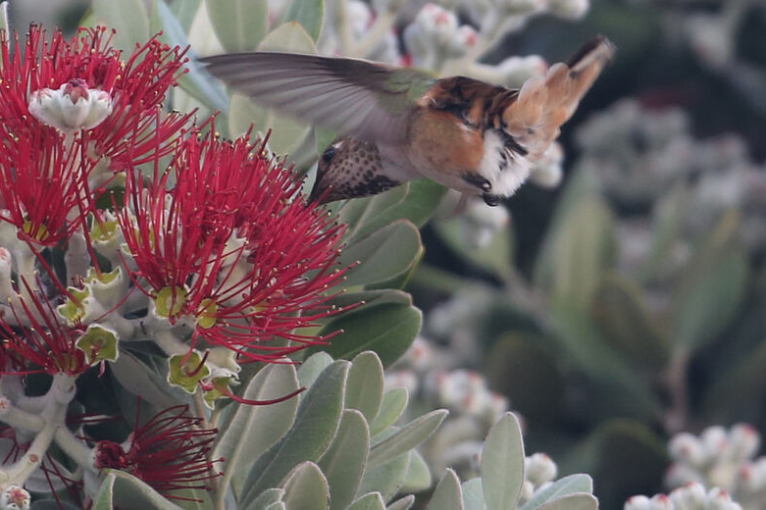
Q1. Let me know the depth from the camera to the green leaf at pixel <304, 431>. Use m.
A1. It's 0.369 m away.

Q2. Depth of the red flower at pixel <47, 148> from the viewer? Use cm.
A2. It's roughly 36.5 cm from the lens.

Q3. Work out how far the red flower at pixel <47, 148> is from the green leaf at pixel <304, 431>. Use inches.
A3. 3.1 in

